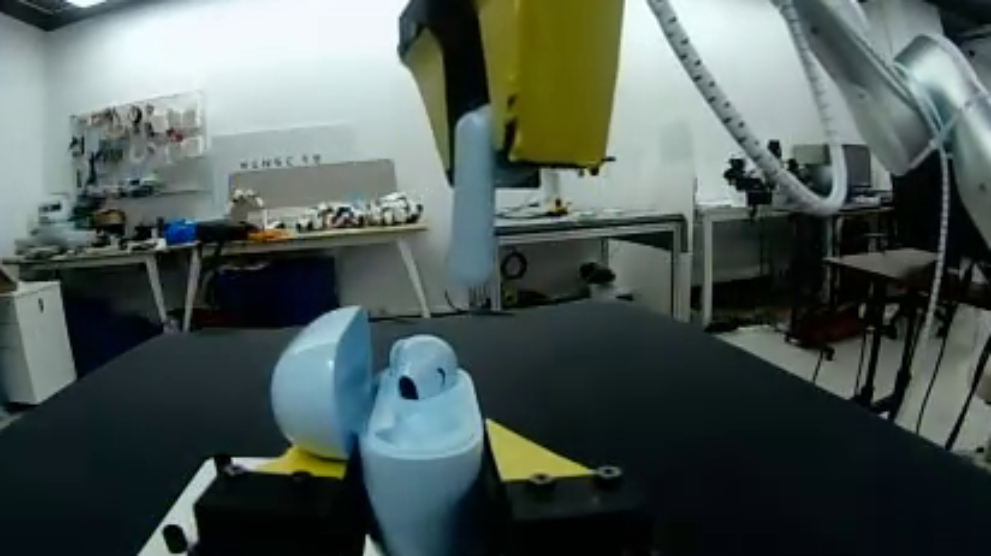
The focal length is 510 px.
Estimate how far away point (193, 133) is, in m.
2.976
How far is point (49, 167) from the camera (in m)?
3.004
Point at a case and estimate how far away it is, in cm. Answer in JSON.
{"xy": [417, 460], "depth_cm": 7.7}
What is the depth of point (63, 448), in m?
0.298
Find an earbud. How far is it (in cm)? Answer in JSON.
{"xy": [472, 205], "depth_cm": 9.0}
